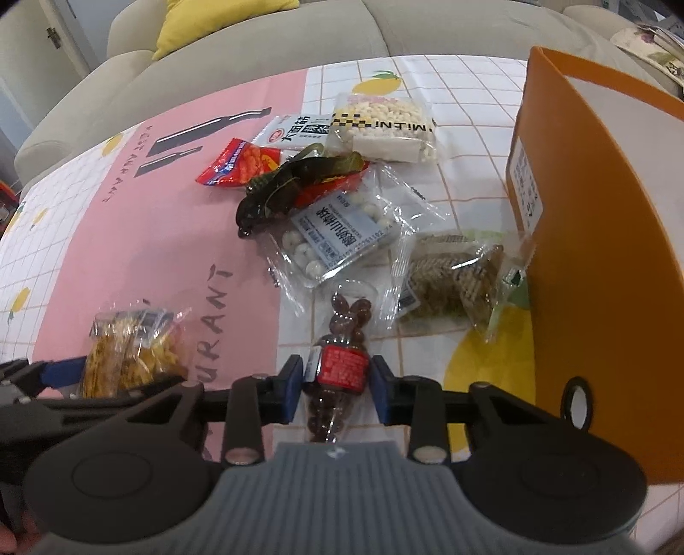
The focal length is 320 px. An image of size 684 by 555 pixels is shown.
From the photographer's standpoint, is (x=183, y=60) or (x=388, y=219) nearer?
(x=388, y=219)

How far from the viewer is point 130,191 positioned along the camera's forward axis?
11.97 inches

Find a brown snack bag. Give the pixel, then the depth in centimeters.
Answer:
(453,277), 15.4 centimeters

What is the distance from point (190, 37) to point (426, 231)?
900 millimetres

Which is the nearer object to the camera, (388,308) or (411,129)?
(388,308)

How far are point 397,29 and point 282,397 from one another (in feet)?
2.072

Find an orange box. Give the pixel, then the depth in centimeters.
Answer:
[607,264], 8.5 centimeters

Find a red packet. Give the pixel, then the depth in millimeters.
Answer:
(239, 166), 256 millimeters

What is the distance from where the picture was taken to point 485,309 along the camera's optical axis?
14.5cm

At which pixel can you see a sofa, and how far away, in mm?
[256,47], 463 mm

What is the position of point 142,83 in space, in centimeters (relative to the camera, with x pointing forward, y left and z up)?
(54.4, 46.7, 49.0)

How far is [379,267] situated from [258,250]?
0.087m

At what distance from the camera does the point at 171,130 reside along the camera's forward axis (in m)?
0.361

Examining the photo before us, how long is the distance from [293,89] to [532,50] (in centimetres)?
30.4

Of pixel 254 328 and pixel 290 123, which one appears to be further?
pixel 290 123

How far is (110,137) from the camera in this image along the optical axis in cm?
43.4

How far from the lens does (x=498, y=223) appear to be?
0.653ft

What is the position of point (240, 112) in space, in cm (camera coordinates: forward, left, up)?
(33.6, 11.8, 21.4)

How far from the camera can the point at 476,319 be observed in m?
0.146

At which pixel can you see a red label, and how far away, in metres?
(342, 363), 0.130 metres

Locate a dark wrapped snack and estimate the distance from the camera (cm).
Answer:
[278,196], 19.9 cm

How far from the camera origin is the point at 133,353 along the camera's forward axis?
16.4 cm

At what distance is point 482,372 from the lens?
0.156 meters
